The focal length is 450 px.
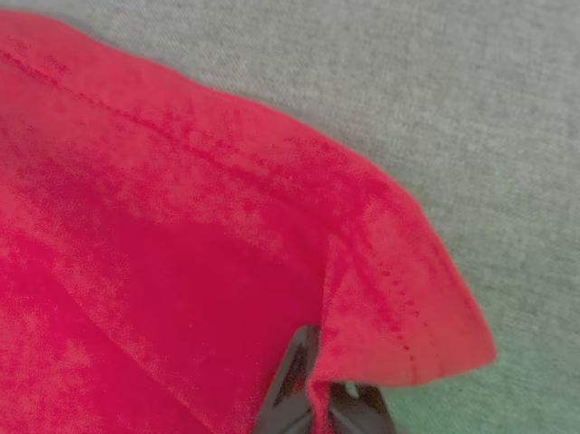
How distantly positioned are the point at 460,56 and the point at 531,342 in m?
0.074

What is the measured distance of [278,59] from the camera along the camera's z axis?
12.7 centimetres

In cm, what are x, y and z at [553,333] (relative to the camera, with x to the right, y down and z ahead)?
(6.0, 2.6, 9.4)

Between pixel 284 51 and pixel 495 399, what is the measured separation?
10.2 centimetres

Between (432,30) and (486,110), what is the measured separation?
2.6cm

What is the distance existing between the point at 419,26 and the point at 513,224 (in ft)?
0.188

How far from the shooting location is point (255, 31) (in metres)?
0.130

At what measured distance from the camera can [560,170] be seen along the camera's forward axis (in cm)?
10.6

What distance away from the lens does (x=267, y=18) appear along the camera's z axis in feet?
0.428

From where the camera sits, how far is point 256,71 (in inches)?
4.98

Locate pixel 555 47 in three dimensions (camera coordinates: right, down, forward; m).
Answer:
(0.067, -0.043, 0.116)

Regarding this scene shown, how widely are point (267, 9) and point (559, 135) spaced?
0.083 metres

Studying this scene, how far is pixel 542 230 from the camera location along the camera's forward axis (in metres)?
0.102

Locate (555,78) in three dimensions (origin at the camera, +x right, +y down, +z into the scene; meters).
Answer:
(0.067, -0.035, 0.113)

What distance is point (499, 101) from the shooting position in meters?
0.114

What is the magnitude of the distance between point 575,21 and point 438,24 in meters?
0.035

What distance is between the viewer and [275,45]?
12.8cm

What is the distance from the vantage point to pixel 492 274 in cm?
10.1
